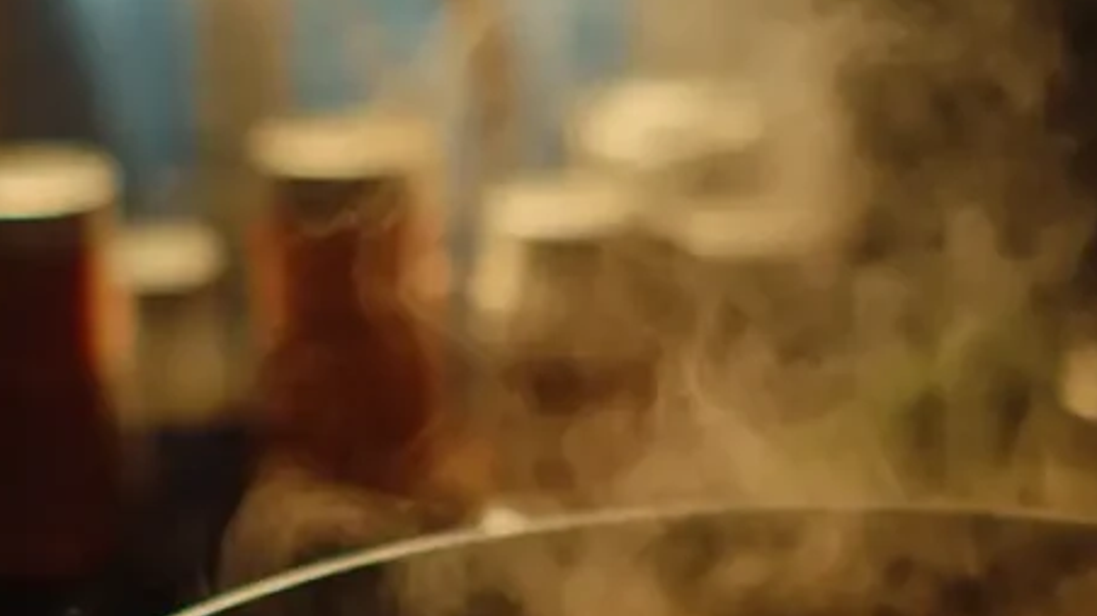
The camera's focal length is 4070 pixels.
width (the spice jar seen at column 343, row 350) (millimetres): 44
length (the spice jar seen at column 343, row 350) (millimetres): 111
the jar lid seen at column 673, row 134 depth estimate (millimetres): 1073
